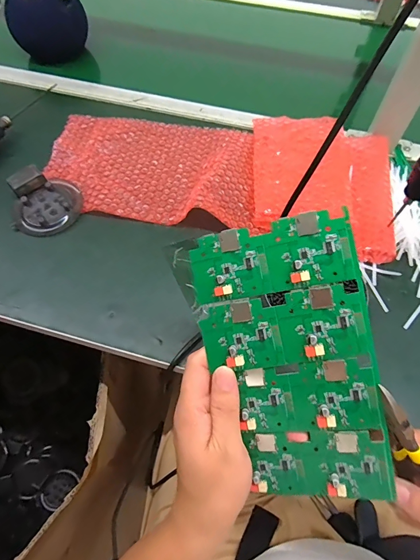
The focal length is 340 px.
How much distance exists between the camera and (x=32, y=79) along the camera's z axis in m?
0.593

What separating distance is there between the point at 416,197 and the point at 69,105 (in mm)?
533

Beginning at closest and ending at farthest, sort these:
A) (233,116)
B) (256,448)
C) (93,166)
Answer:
(256,448) → (93,166) → (233,116)

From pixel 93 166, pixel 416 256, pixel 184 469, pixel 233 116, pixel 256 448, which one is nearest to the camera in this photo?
pixel 184 469

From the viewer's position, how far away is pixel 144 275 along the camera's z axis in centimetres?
41.6

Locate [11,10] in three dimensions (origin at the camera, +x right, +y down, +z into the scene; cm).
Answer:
(-33.9, -46.1, 58.4)

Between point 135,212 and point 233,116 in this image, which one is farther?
point 233,116

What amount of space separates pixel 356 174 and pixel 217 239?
30.4 cm

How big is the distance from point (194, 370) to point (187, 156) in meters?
0.349

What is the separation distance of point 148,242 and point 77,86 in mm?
350

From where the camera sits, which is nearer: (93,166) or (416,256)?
(416,256)

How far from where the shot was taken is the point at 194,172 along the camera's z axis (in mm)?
488

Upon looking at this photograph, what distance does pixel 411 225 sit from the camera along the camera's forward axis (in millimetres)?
441

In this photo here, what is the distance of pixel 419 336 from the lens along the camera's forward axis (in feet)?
1.233

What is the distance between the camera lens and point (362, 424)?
24.8cm

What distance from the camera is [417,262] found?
416 millimetres

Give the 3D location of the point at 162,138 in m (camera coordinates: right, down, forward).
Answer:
(-0.073, -0.218, 0.526)

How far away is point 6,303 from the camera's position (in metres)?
0.383

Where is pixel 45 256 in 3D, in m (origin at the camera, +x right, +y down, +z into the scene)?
(-0.208, -0.029, 0.431)

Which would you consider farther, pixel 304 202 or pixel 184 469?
pixel 304 202

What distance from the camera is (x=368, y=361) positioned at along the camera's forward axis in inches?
9.60

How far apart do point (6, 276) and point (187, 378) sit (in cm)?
28.3

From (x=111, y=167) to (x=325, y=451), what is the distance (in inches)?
17.16
